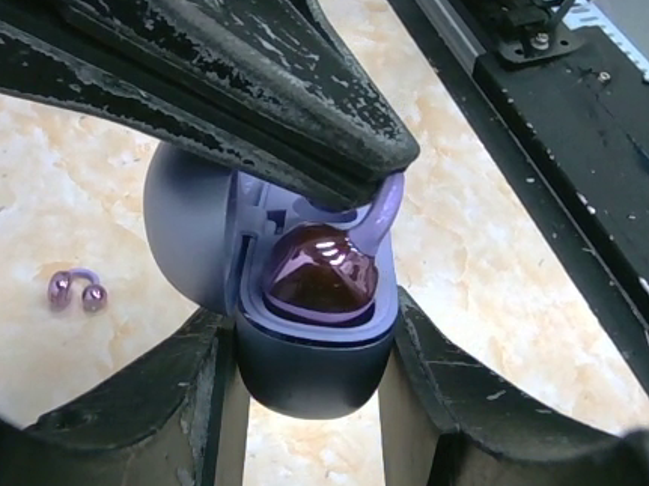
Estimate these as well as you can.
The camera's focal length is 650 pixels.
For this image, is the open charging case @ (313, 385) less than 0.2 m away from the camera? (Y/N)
Y.
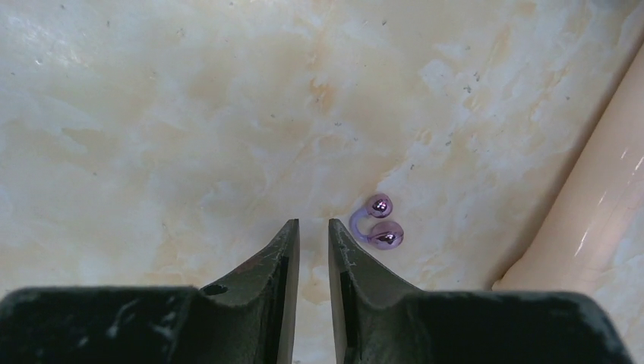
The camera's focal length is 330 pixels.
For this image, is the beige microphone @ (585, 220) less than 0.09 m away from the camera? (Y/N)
N.
